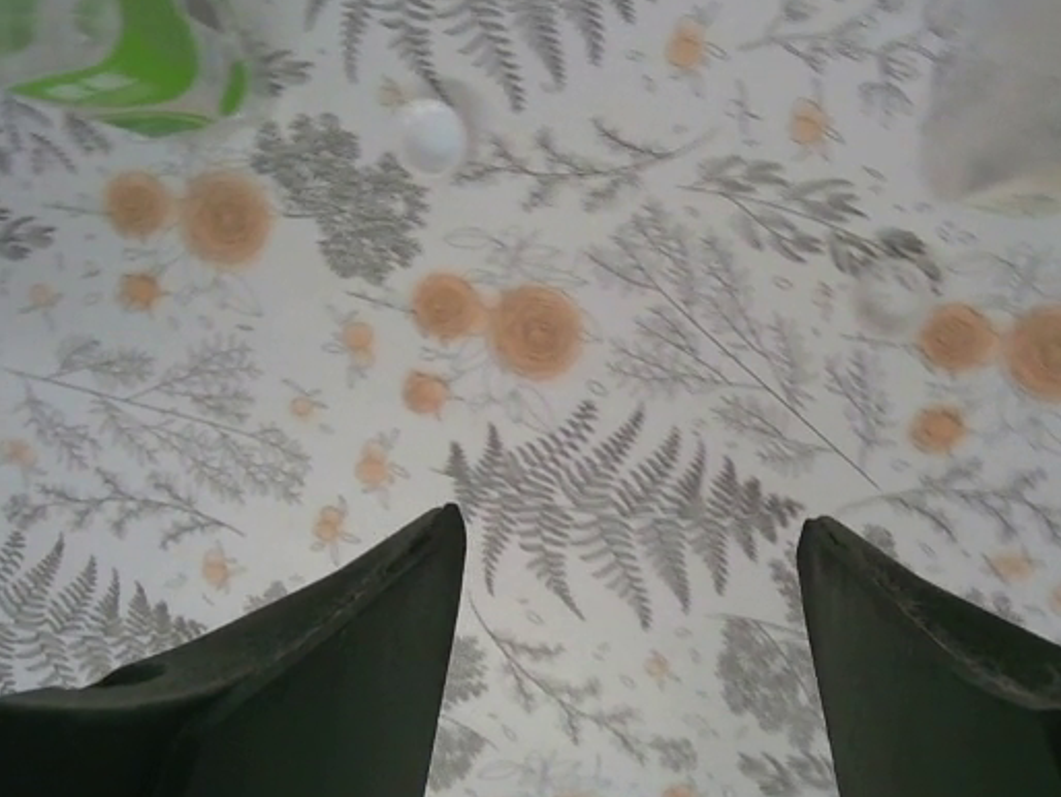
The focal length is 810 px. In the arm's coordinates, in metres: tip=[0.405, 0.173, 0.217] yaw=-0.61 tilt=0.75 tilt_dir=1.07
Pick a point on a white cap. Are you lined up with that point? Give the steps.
White cap: pixel (430, 131)
Where the gripper would land if lowered vertically: (686, 414)
Gap right in the picture: about -0.109 m
Gap up in the picture: about 0.120 m
Picture right, in the arm's axes = (cos(yaw), sin(yaw)) = (cos(-0.61), sin(-0.61)) = (0.820, -0.573)
Picture up, in the arm's axes = (-sin(yaw), cos(yaw)) = (0.573, 0.820)
Move = gap right * picture right + gap up * picture up = -0.109 * (0.820, -0.573) + 0.120 * (0.573, 0.820) = (-0.021, 0.161) m
Goal = tip + move = (0.405, 0.173) + (-0.021, 0.161) = (0.384, 0.334) m
Length of the move = sqrt((-0.021)^2 + 0.161^2) = 0.162 m
Lined up (within 0.02 m)? 0.162 >= 0.02, so no
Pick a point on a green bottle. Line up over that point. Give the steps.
Green bottle: pixel (120, 29)
Where the gripper would land if lowered vertically: (686, 414)
Gap right in the picture: about -0.176 m
Gap up in the picture: about 0.131 m
Picture right, in the arm's axes = (cos(yaw), sin(yaw)) = (cos(-0.61), sin(-0.61)) = (0.820, -0.573)
Picture up, in the arm's axes = (-sin(yaw), cos(yaw)) = (0.573, 0.820)
Move = gap right * picture right + gap up * picture up = -0.176 * (0.820, -0.573) + 0.131 * (0.573, 0.820) = (-0.069, 0.208) m
Goal = tip + move = (0.405, 0.173) + (-0.069, 0.208) = (0.336, 0.381) m
Length of the move = sqrt((-0.069)^2 + 0.208^2) = 0.219 m
Lined up already (within 0.02 m)? 0.219 >= 0.02, so no
